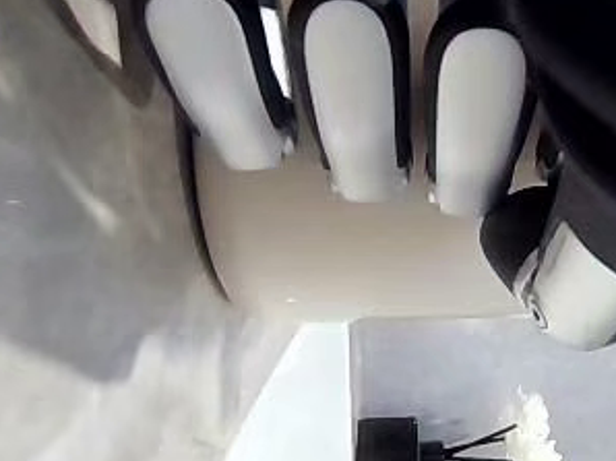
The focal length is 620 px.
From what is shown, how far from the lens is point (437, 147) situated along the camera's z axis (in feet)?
0.325

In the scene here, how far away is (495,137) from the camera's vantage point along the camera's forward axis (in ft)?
0.307

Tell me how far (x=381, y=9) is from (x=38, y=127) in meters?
0.054

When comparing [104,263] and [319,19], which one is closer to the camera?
[319,19]

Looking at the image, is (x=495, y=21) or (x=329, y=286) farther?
(x=329, y=286)

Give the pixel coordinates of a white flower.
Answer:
(534,441)

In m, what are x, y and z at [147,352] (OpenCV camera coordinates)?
(-0.032, 0.025, 0.142)

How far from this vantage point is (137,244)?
13.5cm

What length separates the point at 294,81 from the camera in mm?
107

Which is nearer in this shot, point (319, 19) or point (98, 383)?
point (319, 19)

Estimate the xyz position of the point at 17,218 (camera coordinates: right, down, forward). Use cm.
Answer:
(-4.0, -0.2, 10.2)

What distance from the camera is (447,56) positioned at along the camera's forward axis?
85 mm

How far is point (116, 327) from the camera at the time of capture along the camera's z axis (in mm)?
130

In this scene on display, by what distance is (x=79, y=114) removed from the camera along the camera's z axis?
4.42 inches

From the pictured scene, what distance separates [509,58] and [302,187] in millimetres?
73

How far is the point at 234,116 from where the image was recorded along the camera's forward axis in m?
0.110

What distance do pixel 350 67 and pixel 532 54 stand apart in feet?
0.099
